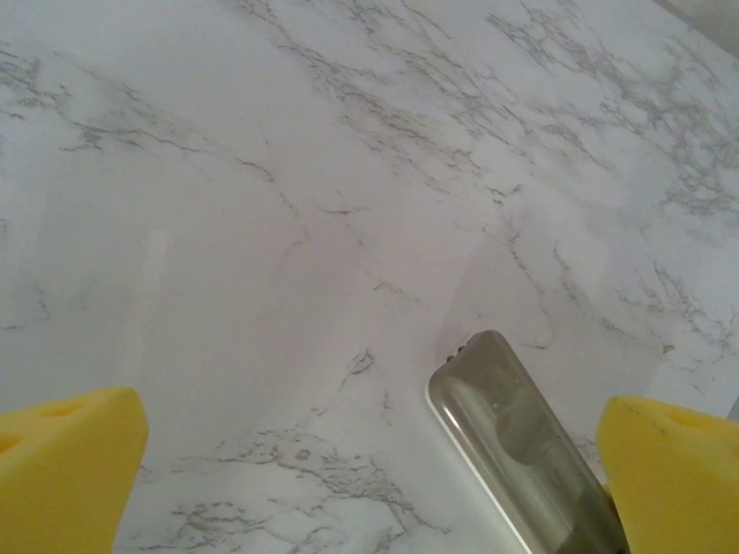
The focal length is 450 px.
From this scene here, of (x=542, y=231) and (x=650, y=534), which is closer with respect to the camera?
(x=650, y=534)

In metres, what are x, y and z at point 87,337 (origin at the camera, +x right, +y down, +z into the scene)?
(-0.095, 0.021, 0.152)

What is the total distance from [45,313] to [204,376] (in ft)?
0.184

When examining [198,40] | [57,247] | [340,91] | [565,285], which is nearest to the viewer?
[57,247]

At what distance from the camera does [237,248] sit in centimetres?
18.6

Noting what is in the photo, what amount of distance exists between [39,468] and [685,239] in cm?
41.7

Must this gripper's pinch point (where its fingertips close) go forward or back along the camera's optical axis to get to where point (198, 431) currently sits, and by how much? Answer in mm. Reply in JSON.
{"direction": "forward", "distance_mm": 63}

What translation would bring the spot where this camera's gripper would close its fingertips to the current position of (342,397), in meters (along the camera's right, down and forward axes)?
(-0.011, 0.021, 0.091)

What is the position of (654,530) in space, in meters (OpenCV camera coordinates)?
(0.049, 0.044, 0.077)

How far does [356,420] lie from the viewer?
0.186 metres

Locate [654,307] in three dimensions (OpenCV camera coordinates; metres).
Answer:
(0.194, 0.022, 0.304)

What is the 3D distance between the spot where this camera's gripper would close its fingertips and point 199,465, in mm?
92

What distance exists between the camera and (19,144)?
0.161 meters

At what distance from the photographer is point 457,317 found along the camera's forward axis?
22.6 centimetres

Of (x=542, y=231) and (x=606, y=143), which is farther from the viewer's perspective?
(x=606, y=143)

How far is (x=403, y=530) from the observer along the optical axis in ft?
0.590

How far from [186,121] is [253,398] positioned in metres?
0.120

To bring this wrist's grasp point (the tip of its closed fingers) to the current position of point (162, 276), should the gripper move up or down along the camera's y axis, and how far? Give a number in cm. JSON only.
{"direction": "up", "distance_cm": 2.9}

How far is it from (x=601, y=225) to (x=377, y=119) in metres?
0.174

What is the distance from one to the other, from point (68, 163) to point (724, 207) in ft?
1.616

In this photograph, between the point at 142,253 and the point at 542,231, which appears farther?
the point at 542,231

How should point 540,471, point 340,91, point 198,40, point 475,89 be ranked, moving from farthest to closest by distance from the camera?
point 475,89 > point 340,91 > point 198,40 > point 540,471

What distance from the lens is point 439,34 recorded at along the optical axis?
0.293 meters

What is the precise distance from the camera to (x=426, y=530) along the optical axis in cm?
18.4

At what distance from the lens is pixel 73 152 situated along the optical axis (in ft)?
0.554

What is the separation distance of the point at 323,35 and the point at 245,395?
0.636 ft

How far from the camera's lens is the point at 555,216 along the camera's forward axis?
0.287 meters
